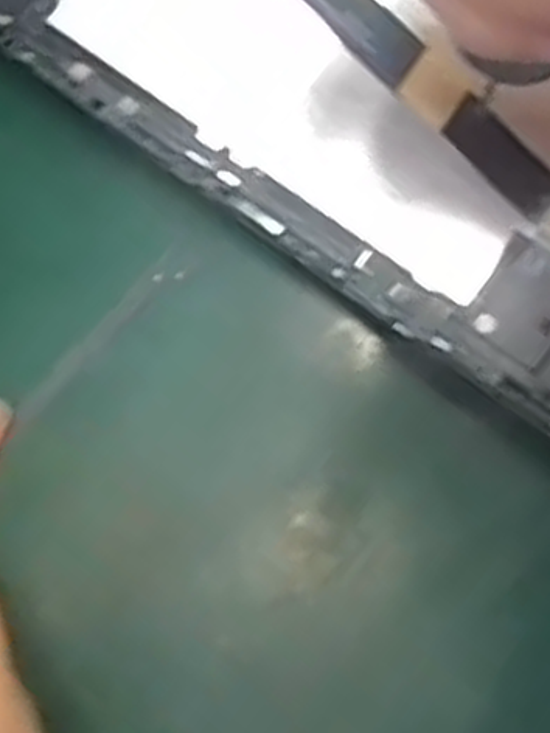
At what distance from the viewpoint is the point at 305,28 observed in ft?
0.99

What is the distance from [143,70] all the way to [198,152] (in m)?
0.03

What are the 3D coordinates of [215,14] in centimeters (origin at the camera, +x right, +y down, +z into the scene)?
(-1.6, -9.2, 30.4)

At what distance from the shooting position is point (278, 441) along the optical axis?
34.1 cm

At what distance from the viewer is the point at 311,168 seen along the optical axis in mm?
299

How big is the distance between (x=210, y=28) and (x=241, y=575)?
0.15 m

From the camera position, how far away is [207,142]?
0.30m

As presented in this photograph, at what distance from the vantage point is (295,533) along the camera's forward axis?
0.34 meters

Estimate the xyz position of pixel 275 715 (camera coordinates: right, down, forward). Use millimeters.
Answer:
(1, 91, 331)

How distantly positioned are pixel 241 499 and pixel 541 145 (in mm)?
128

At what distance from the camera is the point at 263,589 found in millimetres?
337

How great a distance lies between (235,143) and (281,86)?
0.02 metres

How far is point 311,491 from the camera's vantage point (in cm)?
34.1

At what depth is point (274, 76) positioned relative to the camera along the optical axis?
0.30 m

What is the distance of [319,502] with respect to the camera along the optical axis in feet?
1.12

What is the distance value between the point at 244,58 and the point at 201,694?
0.17m

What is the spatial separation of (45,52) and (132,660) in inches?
6.33

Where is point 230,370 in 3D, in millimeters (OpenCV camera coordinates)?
(-12, 0, 341)
